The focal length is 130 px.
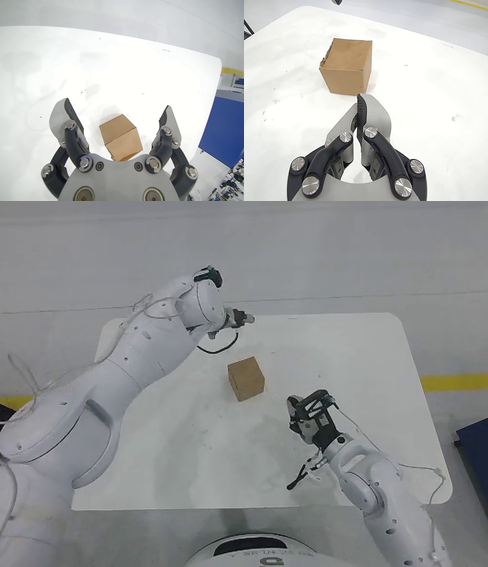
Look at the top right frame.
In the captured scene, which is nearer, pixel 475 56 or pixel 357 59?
pixel 357 59

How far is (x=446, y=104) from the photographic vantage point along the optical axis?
25.7 cm

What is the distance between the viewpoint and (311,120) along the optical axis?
0.252 meters

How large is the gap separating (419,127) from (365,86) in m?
0.133

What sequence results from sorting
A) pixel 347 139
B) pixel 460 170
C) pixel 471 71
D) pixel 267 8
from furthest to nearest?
pixel 267 8
pixel 471 71
pixel 460 170
pixel 347 139

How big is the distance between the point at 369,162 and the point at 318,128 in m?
0.187

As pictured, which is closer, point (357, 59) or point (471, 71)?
point (357, 59)

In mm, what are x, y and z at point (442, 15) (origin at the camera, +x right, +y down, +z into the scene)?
(1097, -1227, 1728)

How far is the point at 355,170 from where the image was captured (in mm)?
203

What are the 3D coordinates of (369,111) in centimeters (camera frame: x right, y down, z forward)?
(0.1, 0.9, 10.0)

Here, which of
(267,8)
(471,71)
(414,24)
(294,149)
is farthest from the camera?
(267,8)

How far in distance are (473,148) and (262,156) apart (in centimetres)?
38.1

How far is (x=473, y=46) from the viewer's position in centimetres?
137.5

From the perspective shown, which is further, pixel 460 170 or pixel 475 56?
pixel 475 56

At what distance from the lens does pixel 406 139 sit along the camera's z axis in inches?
8.89

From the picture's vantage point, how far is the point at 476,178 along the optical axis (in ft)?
0.610

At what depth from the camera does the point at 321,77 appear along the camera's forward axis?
311 mm

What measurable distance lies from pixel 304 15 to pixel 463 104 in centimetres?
62.2

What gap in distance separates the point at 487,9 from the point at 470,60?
103.11 inches

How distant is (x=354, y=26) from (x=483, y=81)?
0.412 m

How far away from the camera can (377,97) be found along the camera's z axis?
275 millimetres

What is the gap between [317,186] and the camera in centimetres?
5.6

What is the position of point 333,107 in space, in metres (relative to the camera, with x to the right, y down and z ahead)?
(-0.073, 0.016, 0.266)
